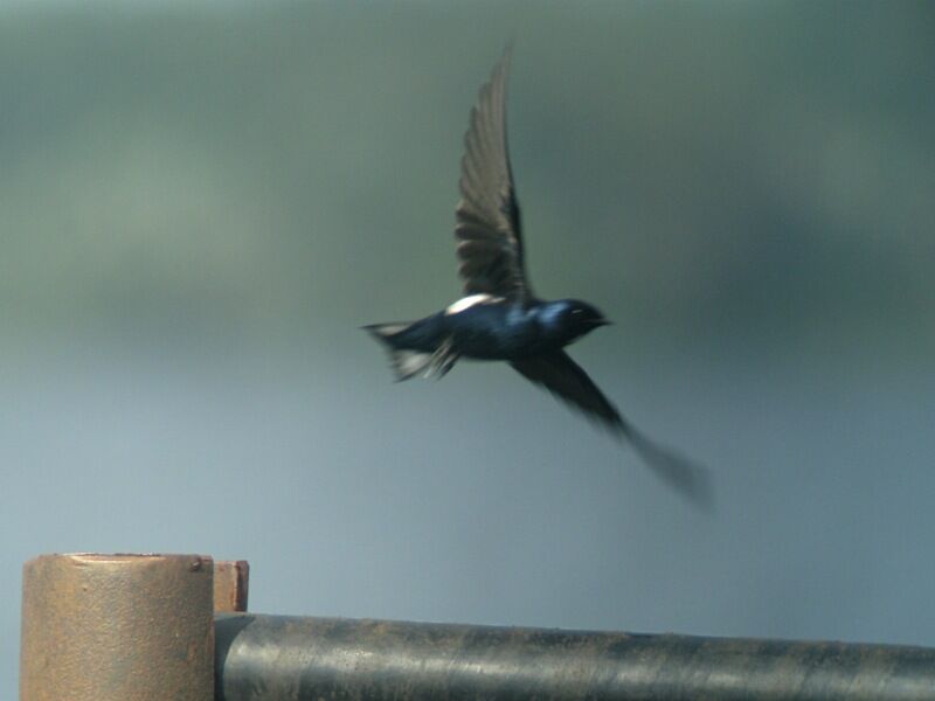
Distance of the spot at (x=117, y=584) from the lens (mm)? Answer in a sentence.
The camera sees the spot at (x=117, y=584) at a depth of 787 mm.
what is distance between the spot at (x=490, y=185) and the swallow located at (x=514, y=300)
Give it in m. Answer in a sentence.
Taking depth into account, the spot at (x=490, y=185) and the swallow located at (x=514, y=300) are 0.060 m apart.
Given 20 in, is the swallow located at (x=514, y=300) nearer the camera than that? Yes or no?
no
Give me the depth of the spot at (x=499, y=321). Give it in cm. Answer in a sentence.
The spot at (x=499, y=321) appears at a camera distance of 111.8 cm.
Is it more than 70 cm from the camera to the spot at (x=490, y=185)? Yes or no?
yes
